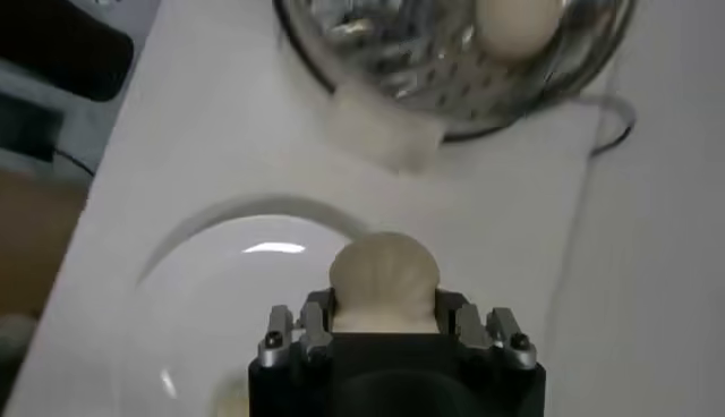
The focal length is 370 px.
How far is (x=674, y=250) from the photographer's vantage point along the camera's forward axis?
1.795 ft

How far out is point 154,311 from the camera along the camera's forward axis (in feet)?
1.41

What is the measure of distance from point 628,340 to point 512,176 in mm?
291

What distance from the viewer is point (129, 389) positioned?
42.5 centimetres

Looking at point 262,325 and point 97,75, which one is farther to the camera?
point 97,75

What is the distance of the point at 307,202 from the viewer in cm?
47.4

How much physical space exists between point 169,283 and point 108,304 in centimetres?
6.8

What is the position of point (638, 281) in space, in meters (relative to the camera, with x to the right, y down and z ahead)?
(0.408, 0.107, 0.552)

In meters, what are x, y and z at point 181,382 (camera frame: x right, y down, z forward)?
(-0.220, 0.205, 0.439)

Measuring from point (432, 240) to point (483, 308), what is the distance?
12.9 centimetres

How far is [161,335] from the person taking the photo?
1.417 ft

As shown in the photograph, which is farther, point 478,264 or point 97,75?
point 97,75

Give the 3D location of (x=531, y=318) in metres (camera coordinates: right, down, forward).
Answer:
(0.246, 0.162, 0.551)

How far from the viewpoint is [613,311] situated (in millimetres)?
547

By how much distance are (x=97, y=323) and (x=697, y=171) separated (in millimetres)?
809

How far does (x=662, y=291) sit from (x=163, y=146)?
0.71 metres

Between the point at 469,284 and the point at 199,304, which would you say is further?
the point at 469,284

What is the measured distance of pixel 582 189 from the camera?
573 millimetres

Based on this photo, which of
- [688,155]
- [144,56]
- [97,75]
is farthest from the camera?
[97,75]

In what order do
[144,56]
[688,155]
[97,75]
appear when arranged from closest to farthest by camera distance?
1. [144,56]
2. [688,155]
3. [97,75]

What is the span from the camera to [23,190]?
33.13 inches

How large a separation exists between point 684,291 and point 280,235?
23.01 inches

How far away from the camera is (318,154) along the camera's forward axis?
1.564 feet
